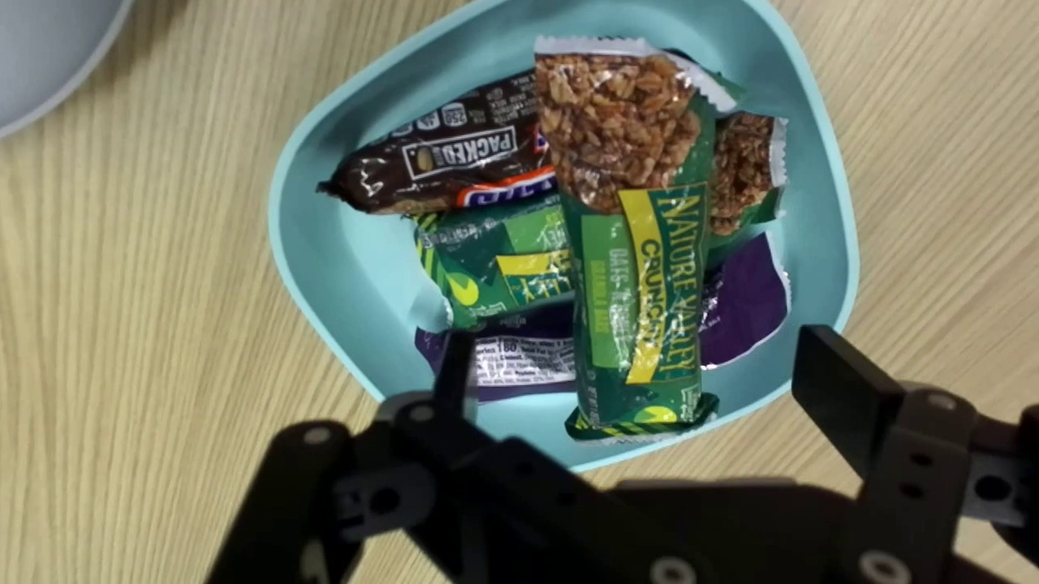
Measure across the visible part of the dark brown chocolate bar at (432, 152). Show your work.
True size ≈ 3.2 cm
Endpoints: (422, 115), (448, 209)
Size in the image = √((448 - 422)² + (209 - 115)²) = 98 px
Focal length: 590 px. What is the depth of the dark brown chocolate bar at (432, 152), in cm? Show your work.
Distance = focal length × true size / size in the image = 590 × 3.2 / 98 = 19.3 cm
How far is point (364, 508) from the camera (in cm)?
11.4
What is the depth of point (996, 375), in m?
0.263
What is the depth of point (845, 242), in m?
0.210
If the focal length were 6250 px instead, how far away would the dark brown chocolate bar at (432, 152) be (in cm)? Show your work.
Distance = focal length × true size / size in the image = 6250 × 3.2 / 98 = 204.1 cm
